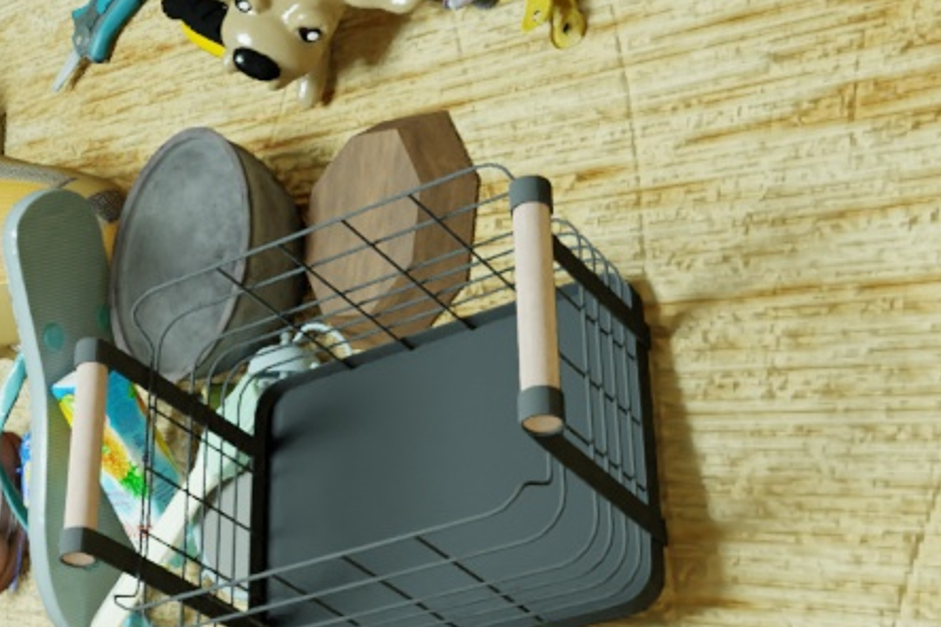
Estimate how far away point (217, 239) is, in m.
1.06
